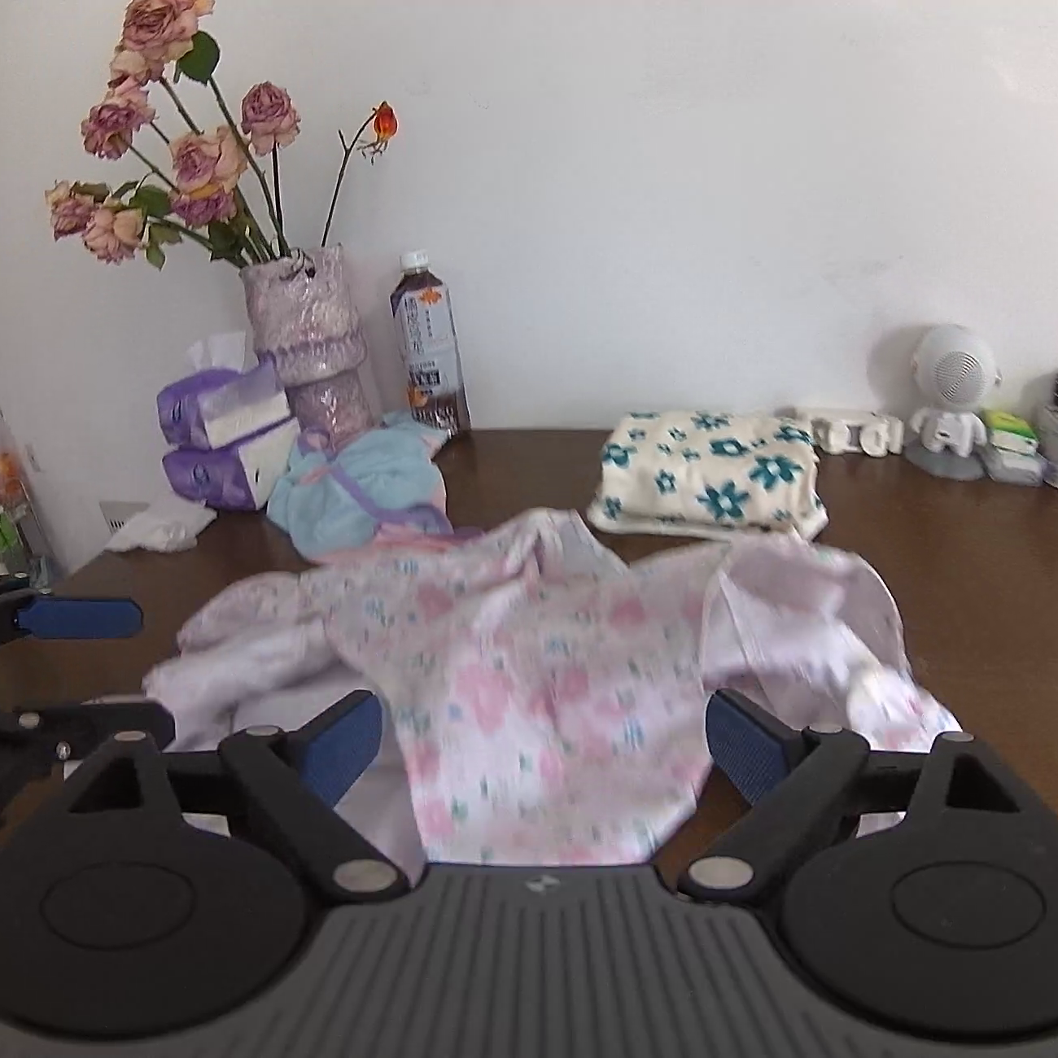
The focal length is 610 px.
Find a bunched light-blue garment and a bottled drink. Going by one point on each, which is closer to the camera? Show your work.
Bunched light-blue garment: at (360, 497), depth: about 51.3 cm
Bottled drink: at (429, 351), depth: about 61.0 cm
Compare the depths: 51.3 < 61.0
Closer: bunched light-blue garment
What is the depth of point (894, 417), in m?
0.534
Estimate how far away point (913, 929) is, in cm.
4.2
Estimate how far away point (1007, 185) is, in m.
0.365
